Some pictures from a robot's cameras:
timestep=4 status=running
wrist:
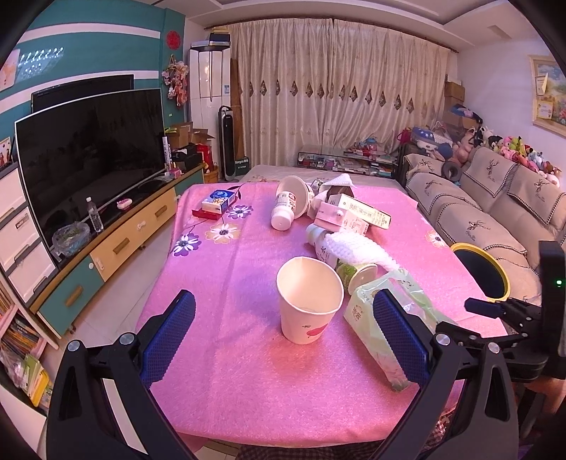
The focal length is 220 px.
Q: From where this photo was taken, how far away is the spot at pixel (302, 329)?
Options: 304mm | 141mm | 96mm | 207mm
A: 207mm
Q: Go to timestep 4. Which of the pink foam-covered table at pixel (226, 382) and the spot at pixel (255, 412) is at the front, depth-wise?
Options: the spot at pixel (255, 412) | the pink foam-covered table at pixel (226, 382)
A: the spot at pixel (255, 412)
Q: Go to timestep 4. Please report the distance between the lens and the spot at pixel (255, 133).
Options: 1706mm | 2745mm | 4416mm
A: 2745mm
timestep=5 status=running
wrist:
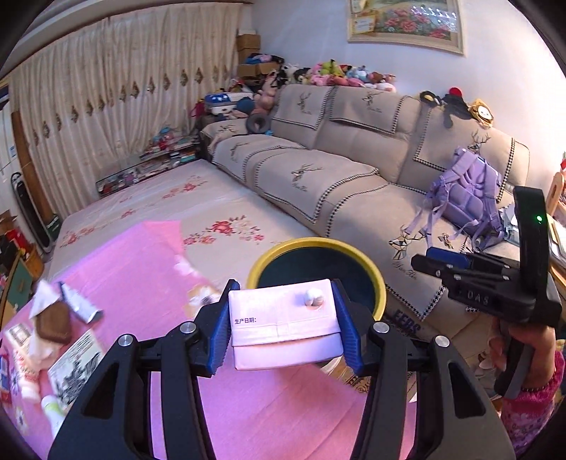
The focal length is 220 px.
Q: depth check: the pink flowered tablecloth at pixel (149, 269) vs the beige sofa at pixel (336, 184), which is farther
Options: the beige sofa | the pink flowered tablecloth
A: the beige sofa
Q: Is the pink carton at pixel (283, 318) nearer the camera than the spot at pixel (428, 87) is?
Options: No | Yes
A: Yes
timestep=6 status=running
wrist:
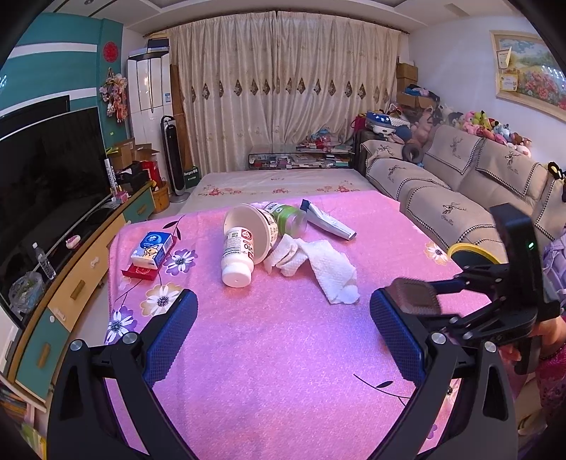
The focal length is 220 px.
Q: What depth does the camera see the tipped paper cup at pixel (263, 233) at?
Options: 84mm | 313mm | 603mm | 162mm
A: 313mm
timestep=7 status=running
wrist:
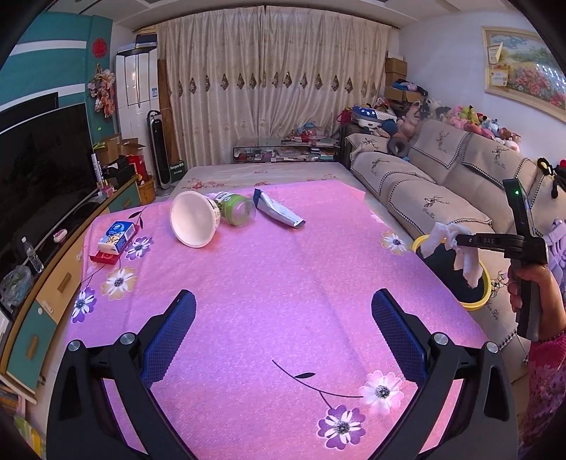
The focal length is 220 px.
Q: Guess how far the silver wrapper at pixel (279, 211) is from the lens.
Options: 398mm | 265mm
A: 398mm
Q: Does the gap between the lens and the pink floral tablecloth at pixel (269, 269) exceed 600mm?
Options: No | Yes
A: No
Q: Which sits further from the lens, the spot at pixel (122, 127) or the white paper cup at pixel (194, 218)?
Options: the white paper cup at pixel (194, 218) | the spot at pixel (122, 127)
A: the spot at pixel (122, 127)
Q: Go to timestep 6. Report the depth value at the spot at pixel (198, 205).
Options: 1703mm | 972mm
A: 1703mm
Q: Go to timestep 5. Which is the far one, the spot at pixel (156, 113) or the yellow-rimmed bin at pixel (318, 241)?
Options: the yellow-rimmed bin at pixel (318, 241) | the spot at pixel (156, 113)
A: the spot at pixel (156, 113)
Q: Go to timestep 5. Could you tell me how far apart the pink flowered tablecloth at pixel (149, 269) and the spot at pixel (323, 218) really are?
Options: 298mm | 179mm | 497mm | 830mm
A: 830mm
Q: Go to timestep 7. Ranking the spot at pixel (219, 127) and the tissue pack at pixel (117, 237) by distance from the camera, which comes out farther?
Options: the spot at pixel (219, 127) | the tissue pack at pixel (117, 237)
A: the spot at pixel (219, 127)
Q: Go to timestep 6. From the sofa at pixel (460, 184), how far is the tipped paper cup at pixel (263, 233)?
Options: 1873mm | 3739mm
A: 1873mm
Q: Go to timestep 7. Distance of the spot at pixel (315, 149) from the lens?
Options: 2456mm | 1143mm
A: 2456mm
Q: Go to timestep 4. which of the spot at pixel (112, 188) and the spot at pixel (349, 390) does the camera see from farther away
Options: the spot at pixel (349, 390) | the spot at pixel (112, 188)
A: the spot at pixel (112, 188)
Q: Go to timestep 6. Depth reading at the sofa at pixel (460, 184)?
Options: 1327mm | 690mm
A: 1327mm
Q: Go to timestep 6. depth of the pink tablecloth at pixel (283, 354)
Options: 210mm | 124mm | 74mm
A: 210mm
